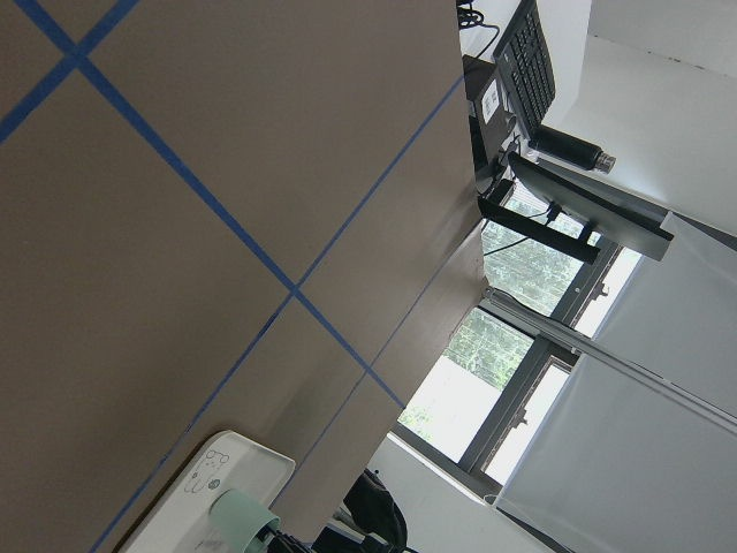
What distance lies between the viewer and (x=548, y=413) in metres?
2.507

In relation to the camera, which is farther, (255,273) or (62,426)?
(255,273)

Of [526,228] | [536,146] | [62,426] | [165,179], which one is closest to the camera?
[165,179]

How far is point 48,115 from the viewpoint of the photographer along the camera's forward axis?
34.8 centimetres

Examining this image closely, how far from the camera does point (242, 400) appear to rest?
72.0 centimetres

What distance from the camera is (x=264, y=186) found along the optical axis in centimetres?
54.7

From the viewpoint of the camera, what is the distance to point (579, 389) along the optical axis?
249.9 cm

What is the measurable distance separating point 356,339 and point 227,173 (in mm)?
479

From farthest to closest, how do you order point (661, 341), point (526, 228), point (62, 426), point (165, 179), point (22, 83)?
point (661, 341) → point (526, 228) → point (62, 426) → point (165, 179) → point (22, 83)

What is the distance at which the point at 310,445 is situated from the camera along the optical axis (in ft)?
3.236

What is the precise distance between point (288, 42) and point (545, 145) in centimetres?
113.9

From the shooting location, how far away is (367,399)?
1.120 metres

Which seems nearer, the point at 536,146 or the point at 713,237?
the point at 536,146

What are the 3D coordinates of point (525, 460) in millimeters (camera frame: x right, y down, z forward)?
(720, 831, 2450)

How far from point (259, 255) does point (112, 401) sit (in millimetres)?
209

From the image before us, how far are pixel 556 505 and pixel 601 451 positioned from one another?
31.3 centimetres

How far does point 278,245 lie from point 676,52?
191.6 centimetres

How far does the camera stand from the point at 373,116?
0.643m

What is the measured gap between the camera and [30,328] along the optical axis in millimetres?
414

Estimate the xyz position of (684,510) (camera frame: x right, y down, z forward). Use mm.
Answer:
(1317, 968, 2217)

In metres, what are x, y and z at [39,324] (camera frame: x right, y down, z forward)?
(-0.258, 0.036, 0.418)

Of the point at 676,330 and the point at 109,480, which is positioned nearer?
the point at 109,480

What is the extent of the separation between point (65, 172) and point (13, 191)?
0.036 metres
